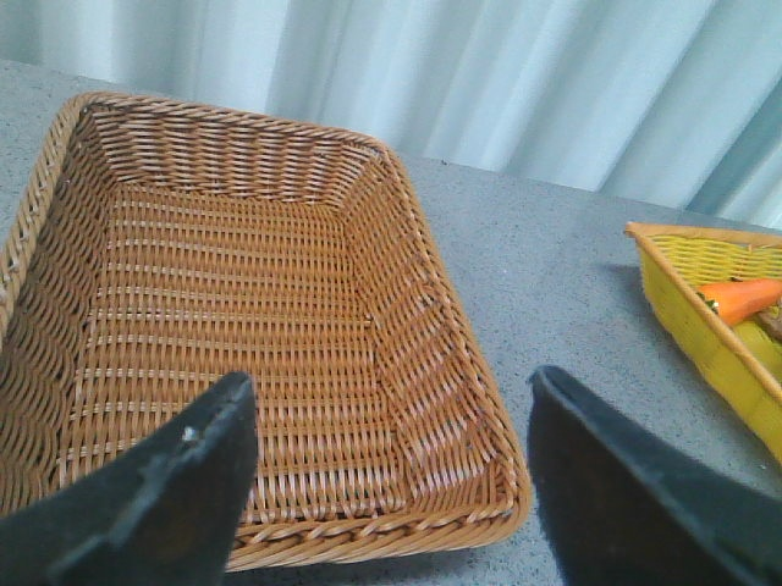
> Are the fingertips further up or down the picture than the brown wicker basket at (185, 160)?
down
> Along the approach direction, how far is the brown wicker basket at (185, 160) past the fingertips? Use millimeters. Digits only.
348
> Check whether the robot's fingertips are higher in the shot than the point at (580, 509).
yes
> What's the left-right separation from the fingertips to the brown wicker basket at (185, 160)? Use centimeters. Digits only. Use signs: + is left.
+14.7
